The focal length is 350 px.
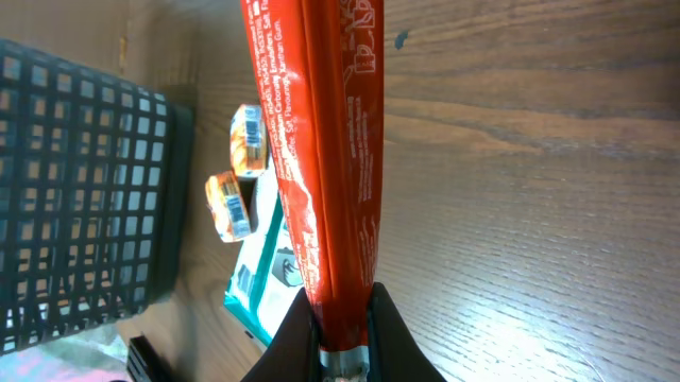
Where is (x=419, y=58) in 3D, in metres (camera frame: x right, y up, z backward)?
(0.062, 0.099, -0.260)

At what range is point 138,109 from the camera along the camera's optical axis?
493 millimetres

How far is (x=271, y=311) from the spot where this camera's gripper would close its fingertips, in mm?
270

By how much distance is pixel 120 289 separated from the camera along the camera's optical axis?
0.497m

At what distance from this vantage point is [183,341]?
0.517 meters

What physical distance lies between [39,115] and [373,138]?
50.5 centimetres

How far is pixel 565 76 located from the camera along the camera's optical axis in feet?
0.629

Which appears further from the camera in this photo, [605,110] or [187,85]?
[187,85]

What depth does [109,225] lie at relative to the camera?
1.563ft

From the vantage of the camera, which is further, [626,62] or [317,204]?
[626,62]

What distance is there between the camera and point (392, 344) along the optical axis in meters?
0.063

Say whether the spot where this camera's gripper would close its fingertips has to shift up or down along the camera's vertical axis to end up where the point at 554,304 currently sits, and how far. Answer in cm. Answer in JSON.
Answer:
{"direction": "down", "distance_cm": 2.9}

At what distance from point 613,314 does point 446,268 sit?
0.090 m

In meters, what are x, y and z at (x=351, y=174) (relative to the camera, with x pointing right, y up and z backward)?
(0.003, 0.003, -0.067)

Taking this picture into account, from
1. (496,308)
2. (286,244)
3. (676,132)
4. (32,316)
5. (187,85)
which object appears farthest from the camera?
(187,85)

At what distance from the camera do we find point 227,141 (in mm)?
457

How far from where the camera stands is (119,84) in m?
0.475

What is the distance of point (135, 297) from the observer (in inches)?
20.20

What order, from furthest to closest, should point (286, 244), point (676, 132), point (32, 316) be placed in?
1. point (32, 316)
2. point (286, 244)
3. point (676, 132)

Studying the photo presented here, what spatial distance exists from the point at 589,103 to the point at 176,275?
0.564 meters

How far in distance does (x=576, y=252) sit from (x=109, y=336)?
1140mm

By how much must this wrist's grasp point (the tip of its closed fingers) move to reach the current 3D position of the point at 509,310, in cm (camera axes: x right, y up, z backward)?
(10.4, -3.8, -11.0)

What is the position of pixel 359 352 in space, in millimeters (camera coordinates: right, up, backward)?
(5, -37, -77)

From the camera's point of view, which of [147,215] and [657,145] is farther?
[147,215]

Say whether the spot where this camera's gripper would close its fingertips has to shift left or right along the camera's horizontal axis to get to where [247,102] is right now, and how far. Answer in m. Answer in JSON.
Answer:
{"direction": "left", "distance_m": 0.111}

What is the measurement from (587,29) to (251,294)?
35.2cm

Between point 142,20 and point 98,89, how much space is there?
0.413 meters
